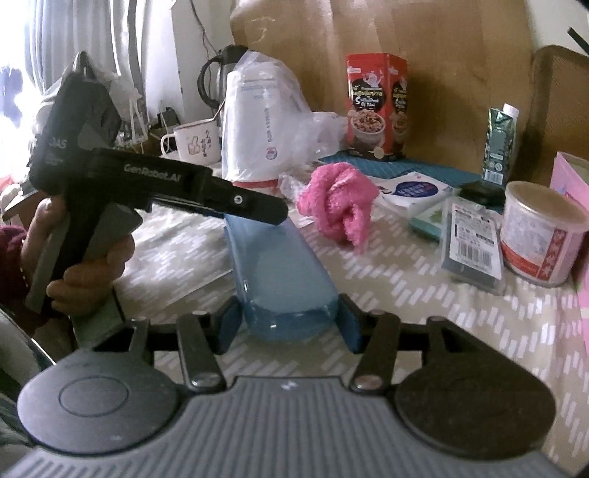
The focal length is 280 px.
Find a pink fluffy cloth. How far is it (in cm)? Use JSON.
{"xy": [340, 200], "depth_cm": 19.9}
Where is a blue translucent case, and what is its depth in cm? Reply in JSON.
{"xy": [280, 268], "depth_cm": 12.8}
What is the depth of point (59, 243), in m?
0.141
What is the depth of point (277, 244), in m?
0.147
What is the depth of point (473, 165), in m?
0.396
